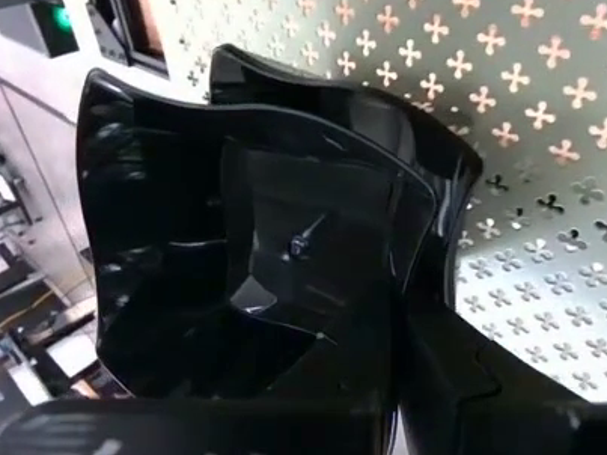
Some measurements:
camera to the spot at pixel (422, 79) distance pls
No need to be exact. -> Approximately 15 centimeters.
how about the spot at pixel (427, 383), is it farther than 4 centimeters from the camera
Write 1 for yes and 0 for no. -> 1
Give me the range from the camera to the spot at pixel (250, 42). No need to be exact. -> Approximately 19 centimeters.
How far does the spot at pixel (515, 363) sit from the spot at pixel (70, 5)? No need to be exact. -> Approximately 69 centimeters.
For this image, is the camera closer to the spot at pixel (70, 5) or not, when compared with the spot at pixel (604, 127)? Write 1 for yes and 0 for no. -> 0
